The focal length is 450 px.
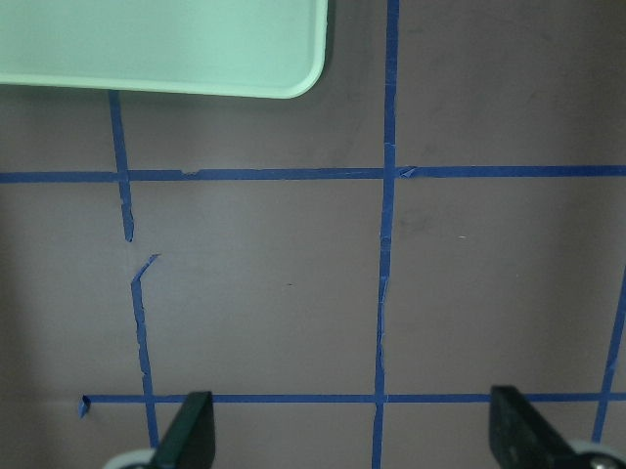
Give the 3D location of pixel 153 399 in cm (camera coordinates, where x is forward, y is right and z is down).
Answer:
(48.5, -17.2, 17.5)

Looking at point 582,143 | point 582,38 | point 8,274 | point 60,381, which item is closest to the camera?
point 582,38

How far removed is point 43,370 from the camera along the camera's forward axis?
0.476m

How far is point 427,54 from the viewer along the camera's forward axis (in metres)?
0.388

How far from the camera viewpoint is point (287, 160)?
1.359 ft

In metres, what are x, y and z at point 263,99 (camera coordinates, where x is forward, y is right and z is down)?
(0.399, -0.044, -0.120)

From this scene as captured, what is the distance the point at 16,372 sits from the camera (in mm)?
477

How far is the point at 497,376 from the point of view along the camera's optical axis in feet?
1.561

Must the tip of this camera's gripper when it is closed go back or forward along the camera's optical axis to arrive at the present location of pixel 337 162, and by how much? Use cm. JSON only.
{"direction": "forward", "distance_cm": 25.4}

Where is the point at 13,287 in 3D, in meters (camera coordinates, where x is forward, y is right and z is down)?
(0.450, -0.299, 0.051)

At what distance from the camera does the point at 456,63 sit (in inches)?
15.35

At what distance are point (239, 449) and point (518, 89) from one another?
46.3 cm

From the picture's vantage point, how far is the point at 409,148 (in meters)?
0.410

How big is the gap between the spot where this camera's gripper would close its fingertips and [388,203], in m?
0.285

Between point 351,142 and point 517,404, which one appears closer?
point 517,404

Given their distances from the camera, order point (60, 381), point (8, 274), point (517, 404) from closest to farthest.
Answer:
1. point (517, 404)
2. point (8, 274)
3. point (60, 381)

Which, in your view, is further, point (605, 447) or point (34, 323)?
point (605, 447)

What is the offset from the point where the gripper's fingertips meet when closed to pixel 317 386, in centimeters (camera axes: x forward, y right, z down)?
(31.9, -0.9, 10.1)

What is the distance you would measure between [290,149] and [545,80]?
0.757 ft

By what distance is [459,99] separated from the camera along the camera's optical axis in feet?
1.307

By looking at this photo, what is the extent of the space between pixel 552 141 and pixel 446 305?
181 millimetres

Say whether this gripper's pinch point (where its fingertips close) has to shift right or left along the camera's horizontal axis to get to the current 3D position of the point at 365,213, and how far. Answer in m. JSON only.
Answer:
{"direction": "right", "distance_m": 0.036}

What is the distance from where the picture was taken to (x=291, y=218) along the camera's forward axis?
0.429 metres

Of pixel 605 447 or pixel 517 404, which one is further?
pixel 605 447

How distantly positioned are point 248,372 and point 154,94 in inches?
11.34

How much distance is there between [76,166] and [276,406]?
31.3cm

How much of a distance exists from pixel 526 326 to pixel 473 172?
17.1 cm
